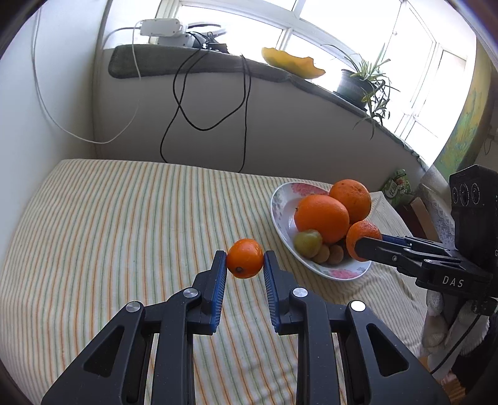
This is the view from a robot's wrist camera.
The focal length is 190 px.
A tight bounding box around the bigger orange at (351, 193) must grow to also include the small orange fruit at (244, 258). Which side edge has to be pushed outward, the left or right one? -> left
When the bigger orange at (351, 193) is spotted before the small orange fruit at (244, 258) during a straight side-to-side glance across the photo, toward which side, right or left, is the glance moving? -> left
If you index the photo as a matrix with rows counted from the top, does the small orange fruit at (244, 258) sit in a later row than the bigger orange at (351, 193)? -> yes
